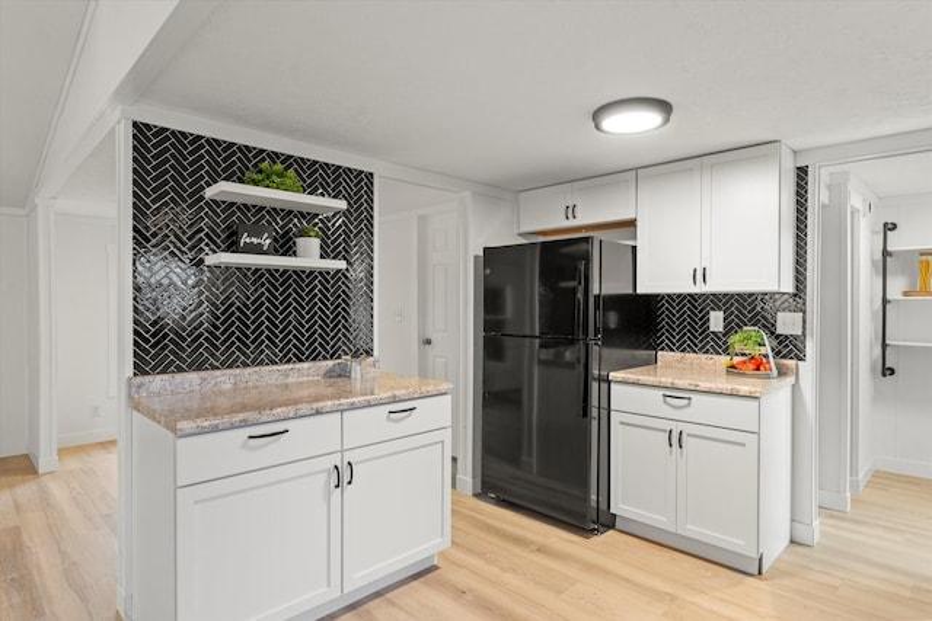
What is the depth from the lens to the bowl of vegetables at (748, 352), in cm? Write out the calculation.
Edges: (725, 364), (775, 364)
True span parallel to the image plane ~ 28.8 cm
Apparent span = 775 - 725 = 50 px
Focal length ~ 540 px
Depth = focal length * true span / apparent span = 540 * 28.8 / 50 = 311.0 cm
